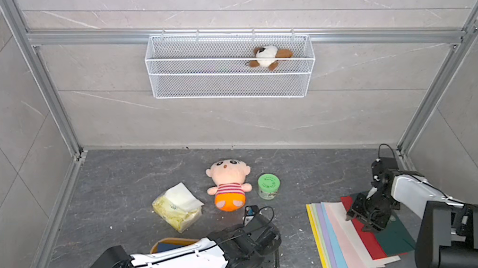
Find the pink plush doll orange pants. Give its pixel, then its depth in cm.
(229, 174), 105.0 cm
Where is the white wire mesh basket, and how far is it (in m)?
(254, 65), 0.902 m
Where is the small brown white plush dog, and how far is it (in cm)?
(261, 52), 89.3 cm
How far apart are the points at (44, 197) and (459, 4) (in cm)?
127.9
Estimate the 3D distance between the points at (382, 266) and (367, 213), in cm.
16.2
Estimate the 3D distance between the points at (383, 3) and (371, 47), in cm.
12.0
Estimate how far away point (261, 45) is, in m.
0.932
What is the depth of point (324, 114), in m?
1.154
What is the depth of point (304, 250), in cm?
97.7
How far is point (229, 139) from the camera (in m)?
1.247
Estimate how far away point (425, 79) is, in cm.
105.6
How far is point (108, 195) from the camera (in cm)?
110.0
